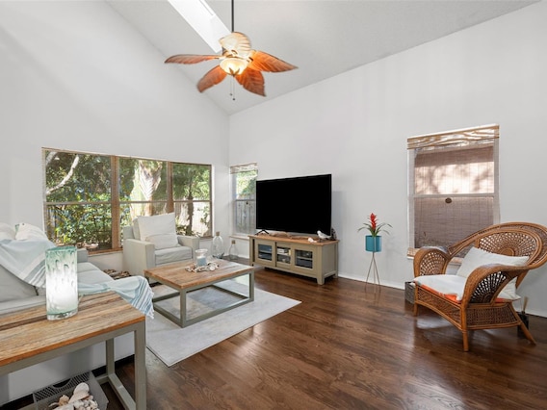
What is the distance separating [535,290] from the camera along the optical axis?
268cm

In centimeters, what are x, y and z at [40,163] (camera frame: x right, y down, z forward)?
(-323, -58, 372)

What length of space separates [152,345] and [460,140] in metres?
3.89

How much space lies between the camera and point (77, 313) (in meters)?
1.42

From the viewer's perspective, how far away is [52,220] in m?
3.88

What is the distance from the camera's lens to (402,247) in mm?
3565

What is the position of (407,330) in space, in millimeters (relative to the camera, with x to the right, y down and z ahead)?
(1235, 1153, 2403)

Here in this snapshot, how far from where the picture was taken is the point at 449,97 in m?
3.18

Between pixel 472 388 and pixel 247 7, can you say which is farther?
pixel 247 7

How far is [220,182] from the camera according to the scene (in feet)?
19.0

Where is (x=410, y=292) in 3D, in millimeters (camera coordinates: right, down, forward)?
(1580, 1002, 3009)

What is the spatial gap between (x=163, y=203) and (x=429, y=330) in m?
4.56

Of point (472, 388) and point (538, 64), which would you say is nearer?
point (472, 388)

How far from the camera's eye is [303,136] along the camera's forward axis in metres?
4.59

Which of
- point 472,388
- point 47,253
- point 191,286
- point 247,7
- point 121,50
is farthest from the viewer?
point 121,50

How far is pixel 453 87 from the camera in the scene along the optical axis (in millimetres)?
3156

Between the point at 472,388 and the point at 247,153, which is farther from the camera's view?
the point at 247,153

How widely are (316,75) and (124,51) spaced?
10.5 feet

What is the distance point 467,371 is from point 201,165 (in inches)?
200

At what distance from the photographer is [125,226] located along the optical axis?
177 inches

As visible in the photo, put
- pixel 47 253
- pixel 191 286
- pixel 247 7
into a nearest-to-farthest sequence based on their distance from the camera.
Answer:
1. pixel 47 253
2. pixel 191 286
3. pixel 247 7

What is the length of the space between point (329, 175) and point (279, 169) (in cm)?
126

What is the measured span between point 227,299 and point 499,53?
4.15 m
